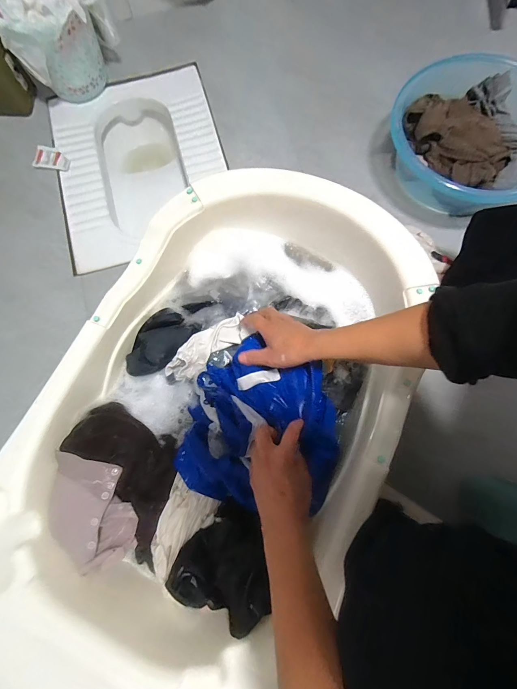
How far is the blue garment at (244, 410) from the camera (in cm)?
52.2
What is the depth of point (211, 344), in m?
0.57
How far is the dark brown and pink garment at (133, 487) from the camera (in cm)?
50.5
